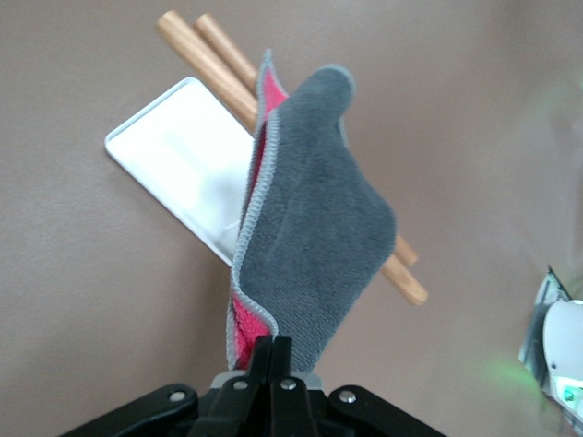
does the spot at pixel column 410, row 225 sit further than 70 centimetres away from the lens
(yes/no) No.
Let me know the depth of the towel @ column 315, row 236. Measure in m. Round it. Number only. 0.19
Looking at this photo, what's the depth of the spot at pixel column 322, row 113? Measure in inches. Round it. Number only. 8
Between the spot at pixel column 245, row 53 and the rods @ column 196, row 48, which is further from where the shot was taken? spot at pixel column 245, row 53
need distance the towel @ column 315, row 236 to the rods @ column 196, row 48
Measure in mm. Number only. 119
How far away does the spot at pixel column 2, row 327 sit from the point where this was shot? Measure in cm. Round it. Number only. 23
